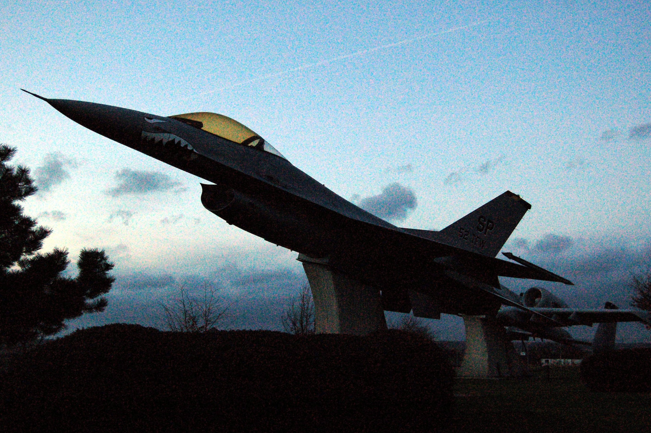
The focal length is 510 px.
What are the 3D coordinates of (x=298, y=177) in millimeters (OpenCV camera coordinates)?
(-567, -823, 10755)

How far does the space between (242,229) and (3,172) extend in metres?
12.1

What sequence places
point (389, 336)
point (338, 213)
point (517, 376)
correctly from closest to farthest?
point (389, 336) < point (338, 213) < point (517, 376)

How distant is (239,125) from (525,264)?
746 centimetres

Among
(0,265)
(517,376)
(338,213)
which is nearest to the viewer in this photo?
(338,213)

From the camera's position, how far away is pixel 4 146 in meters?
17.9

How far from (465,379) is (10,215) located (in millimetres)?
21903

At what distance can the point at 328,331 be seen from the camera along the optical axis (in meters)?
11.4

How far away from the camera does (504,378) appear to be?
26601 millimetres

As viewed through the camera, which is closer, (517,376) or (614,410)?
(614,410)

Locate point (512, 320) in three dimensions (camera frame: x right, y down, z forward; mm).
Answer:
(9925, 5551, 26857)

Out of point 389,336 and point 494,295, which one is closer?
point 389,336

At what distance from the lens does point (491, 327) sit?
86.8ft

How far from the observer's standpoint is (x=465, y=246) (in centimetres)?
1321

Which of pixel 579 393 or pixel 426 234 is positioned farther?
pixel 579 393

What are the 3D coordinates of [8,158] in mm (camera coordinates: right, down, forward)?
(-11065, -2023, 17974)

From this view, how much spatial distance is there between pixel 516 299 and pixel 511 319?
14626mm

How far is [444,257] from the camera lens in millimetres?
11649

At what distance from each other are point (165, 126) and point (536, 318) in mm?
24179

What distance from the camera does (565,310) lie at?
26456 mm

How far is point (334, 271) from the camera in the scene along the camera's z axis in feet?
37.0

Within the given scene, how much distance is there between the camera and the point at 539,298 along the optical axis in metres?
28.9

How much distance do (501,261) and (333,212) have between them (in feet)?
14.7
